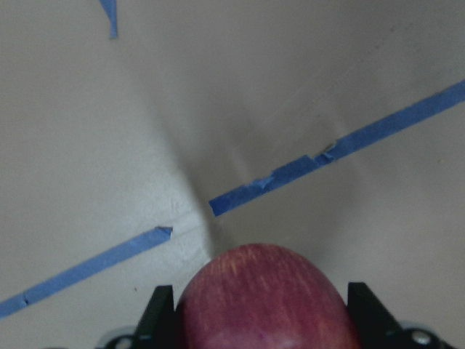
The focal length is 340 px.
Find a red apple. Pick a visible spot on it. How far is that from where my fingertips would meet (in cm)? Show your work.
Where the fingertips would meet: pixel (258, 296), depth ≈ 16.0 cm
Red apple: pixel (259, 297), depth ≈ 13.8 cm
Forward = object depth - fingertip depth = 13.8 - 16.0 = -2.2 cm
Right of the fingertips ≈ -0.2 cm
Down from the fingertips ≈ -0.7 cm
Total distance = sqrt(forward^2 + right^2 + down^2) = sqrt((-2.2)^2 + (-0.2)^2 + (-0.7)^2) = 2.3 cm
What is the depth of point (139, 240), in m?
0.19
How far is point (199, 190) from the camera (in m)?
0.18
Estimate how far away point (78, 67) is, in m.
0.17
